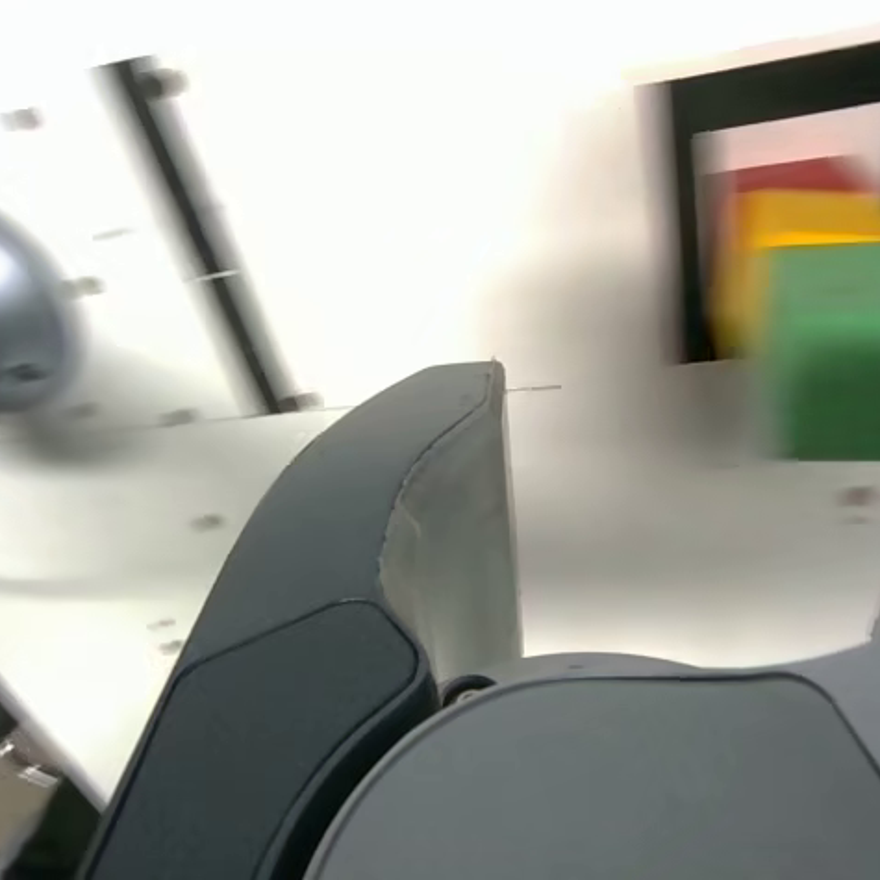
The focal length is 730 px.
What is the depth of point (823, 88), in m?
0.231
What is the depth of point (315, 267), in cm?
29.0
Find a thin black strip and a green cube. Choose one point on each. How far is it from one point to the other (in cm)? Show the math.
Thin black strip: at (162, 143), depth ≈ 26.9 cm
Green cube: at (879, 332), depth ≈ 14.7 cm
Offset across the image ≈ 22.2 cm
Depth offset = 26.9 - 14.7 = 12.2 cm
Distance = √(offset across the image² + depth offset²) = √(22.2² + 12.2²) = 25.3 cm
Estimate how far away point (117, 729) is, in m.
0.514
